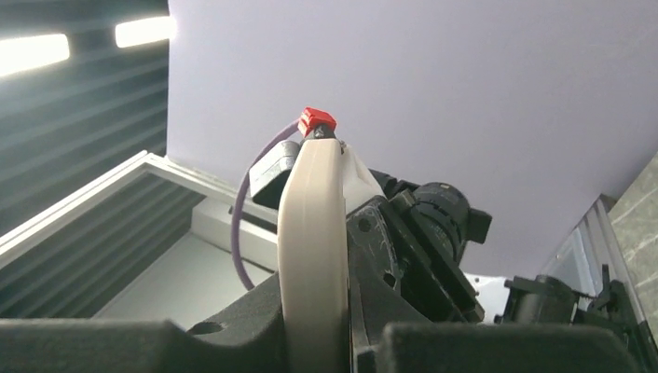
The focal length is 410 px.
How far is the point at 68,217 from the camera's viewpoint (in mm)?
790

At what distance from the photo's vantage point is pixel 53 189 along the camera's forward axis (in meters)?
2.391

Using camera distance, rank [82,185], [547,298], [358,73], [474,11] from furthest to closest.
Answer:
[82,185] > [358,73] > [474,11] > [547,298]

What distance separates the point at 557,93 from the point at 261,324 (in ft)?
2.209

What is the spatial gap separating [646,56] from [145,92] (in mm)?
2859

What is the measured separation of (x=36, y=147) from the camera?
2.207 meters

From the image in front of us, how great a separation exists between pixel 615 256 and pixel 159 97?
2991 mm

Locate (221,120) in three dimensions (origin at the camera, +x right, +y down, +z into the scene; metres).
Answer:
(-0.227, -0.139, 0.873)

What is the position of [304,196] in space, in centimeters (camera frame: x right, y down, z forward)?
(-0.5, 0.2, 9.1)

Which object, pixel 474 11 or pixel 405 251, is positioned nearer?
pixel 405 251

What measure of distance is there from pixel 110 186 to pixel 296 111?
43.5 cm

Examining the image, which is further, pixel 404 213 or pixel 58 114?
pixel 58 114

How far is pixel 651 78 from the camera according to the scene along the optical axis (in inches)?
21.98

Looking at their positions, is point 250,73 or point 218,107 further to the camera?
point 218,107

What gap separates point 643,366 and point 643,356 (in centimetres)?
1.2

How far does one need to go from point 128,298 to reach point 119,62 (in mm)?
1773

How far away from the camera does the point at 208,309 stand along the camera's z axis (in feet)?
10.572

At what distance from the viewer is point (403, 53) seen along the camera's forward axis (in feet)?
2.194

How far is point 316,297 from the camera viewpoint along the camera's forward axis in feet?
0.272

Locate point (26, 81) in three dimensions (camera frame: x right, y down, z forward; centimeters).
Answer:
(-147.7, -51.1, 204.9)

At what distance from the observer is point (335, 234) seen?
8.7 centimetres

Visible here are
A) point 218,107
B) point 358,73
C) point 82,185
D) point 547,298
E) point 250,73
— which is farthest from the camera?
point 82,185

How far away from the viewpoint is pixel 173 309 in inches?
125.04
